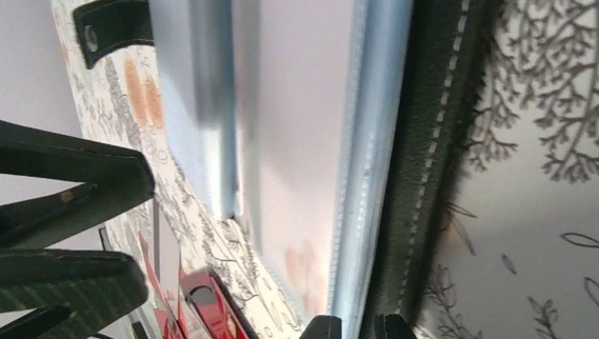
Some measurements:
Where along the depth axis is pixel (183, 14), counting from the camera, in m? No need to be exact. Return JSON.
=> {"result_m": 0.13}
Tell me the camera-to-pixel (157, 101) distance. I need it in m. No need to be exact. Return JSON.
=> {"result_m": 0.25}
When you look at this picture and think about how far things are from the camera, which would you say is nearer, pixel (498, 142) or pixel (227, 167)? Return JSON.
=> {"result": "pixel (498, 142)"}
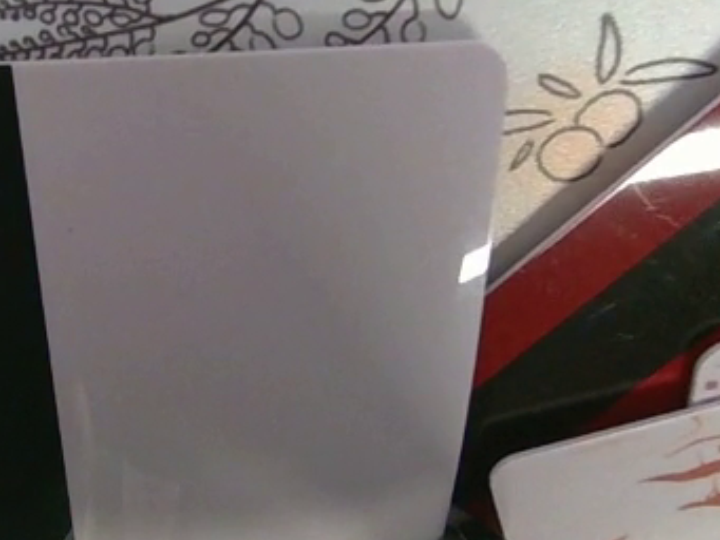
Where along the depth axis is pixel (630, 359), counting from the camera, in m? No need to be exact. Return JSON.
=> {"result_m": 0.09}
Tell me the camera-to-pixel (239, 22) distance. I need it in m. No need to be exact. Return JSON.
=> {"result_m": 0.07}
